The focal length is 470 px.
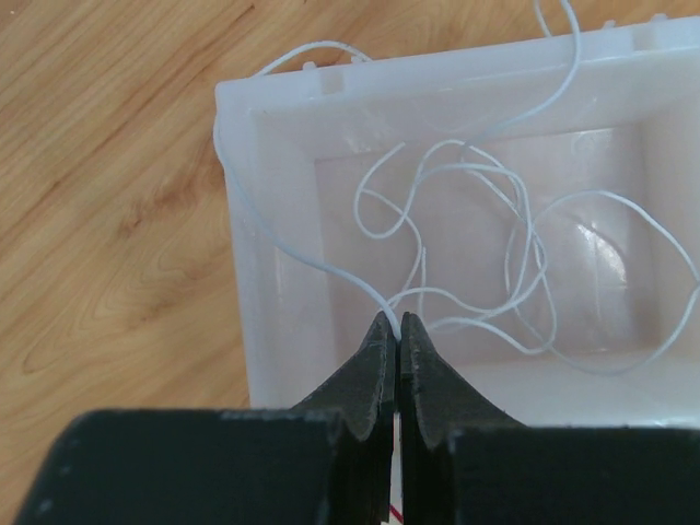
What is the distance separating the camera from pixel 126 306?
0.781ft

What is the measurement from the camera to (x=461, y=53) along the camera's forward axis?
0.133 meters

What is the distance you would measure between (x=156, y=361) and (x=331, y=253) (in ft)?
0.330

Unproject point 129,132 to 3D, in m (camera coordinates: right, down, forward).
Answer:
(-0.102, -0.061, 0.234)

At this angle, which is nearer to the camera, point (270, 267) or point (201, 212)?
point (270, 267)

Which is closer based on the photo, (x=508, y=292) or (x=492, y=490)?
(x=492, y=490)

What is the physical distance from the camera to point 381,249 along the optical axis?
0.213 m

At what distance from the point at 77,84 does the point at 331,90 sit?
16.0 cm

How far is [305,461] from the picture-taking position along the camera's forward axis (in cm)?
3.2

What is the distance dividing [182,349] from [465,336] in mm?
134

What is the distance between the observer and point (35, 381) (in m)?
0.248

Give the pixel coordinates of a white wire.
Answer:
(544, 235)

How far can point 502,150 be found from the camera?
0.201 m

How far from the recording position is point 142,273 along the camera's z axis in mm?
236

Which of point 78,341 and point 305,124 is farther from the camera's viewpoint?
point 78,341

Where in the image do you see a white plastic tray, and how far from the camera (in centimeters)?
(259,252), 14.4 centimeters

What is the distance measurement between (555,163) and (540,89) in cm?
6.4

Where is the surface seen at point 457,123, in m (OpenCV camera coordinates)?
(0.040, -0.052, 0.173)

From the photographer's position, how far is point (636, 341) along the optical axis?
195 millimetres
